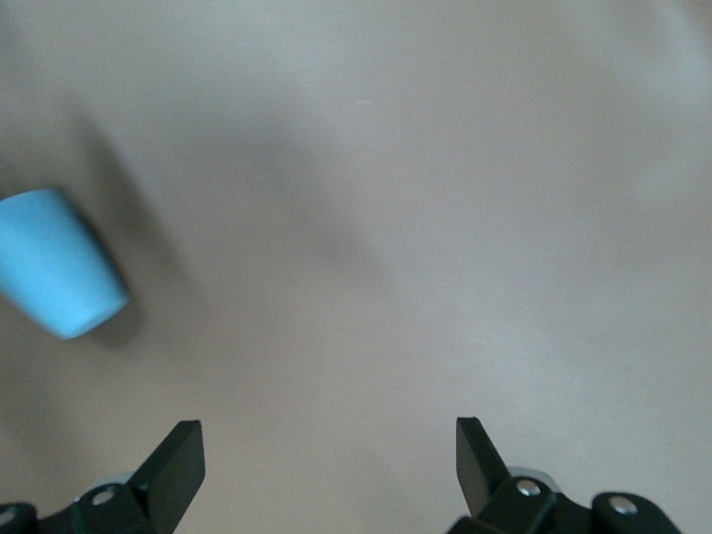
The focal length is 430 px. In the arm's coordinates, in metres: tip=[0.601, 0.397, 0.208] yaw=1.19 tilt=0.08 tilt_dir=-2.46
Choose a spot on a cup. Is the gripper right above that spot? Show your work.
Cup: pixel (55, 279)
Where the gripper would land: (361, 320)
Gap right in the image: about -0.226 m
Gap up in the image: about 0.042 m
Image right, in the arm's axes = (cos(yaw), sin(yaw)) = (cos(1.19), sin(1.19)) = (0.372, 0.928)
Image up, in the arm's axes = (-sin(yaw), cos(yaw)) = (-0.928, 0.372)
Move = gap right * image right + gap up * image up = -0.226 * (0.372, 0.928) + 0.042 * (-0.928, 0.372) = (-0.123, -0.194) m
Target = tip + move = (0.601, 0.397) + (-0.123, -0.194) = (0.478, 0.203) m
Distance to move = sqrt((-0.123)^2 + (-0.194)^2) = 0.230 m
Lined up (within 0.02 m)? 0.230 >= 0.02, so no
